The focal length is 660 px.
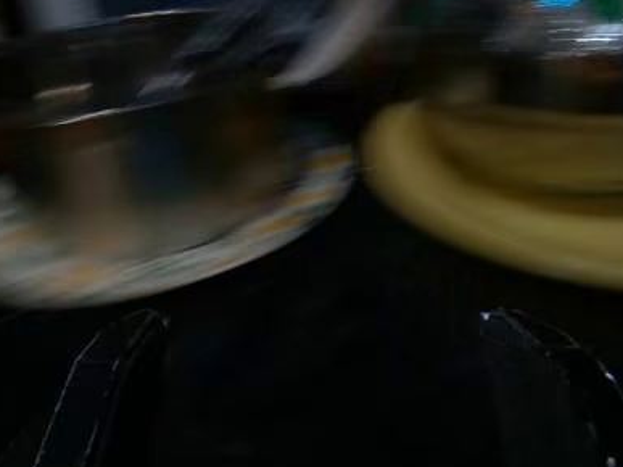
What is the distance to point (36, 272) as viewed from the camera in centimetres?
27.0

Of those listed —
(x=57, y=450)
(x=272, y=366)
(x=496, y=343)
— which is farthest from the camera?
(x=272, y=366)

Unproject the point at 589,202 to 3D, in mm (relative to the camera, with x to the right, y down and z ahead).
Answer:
(111, -13, 268)

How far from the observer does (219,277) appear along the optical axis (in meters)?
0.269

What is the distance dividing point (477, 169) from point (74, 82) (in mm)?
208

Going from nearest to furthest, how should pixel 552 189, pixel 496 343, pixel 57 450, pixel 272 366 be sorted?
pixel 57 450 < pixel 496 343 < pixel 272 366 < pixel 552 189

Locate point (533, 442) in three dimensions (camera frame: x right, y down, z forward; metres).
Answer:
(0.030, 0.028, 0.088)

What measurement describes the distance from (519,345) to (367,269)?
171 mm

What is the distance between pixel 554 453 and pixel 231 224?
0.742ft

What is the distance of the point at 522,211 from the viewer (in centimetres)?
26.8

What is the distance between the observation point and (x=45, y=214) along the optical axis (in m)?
0.278

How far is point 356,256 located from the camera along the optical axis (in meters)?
0.275

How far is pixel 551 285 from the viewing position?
0.242 m

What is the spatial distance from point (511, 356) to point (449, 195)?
188mm

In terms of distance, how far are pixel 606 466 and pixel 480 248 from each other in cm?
19.3

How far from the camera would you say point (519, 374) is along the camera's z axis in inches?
3.73

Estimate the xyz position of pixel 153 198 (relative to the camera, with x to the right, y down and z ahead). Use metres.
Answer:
(-0.067, -0.015, 0.277)

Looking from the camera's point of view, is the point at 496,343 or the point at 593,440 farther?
the point at 496,343

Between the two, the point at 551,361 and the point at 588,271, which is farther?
the point at 588,271

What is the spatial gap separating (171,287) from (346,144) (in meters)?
0.145

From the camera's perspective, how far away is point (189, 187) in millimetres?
284

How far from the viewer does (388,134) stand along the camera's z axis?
0.322 meters
